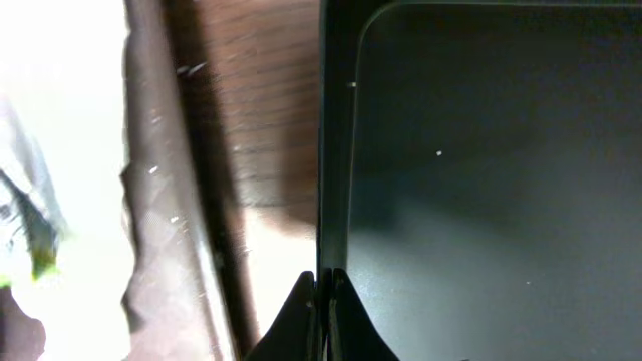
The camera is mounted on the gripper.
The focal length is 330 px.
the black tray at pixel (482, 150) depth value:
10 cm
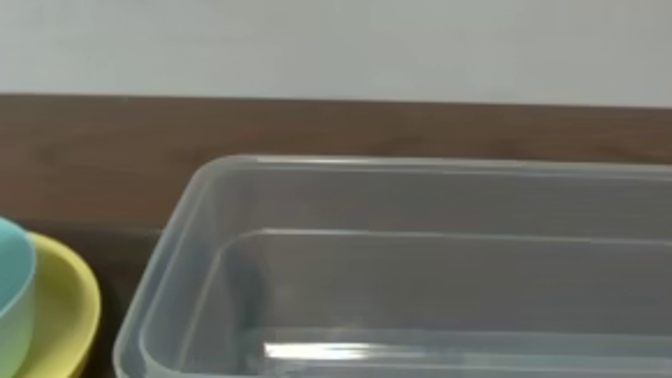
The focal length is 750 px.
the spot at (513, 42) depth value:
58 cm
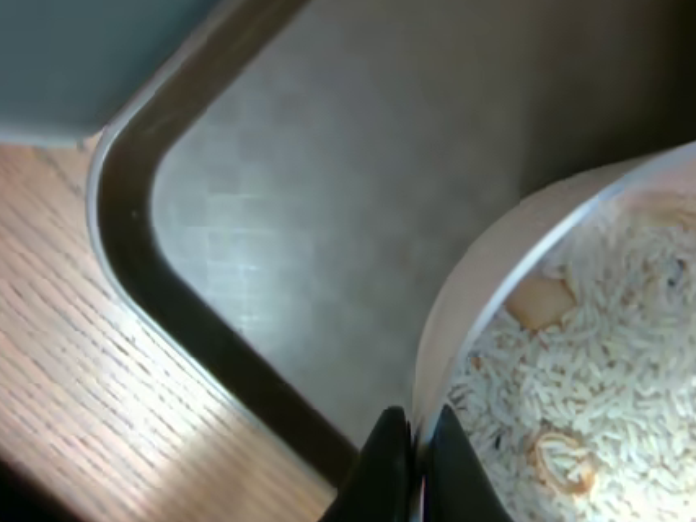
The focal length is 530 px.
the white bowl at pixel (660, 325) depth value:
13 cm
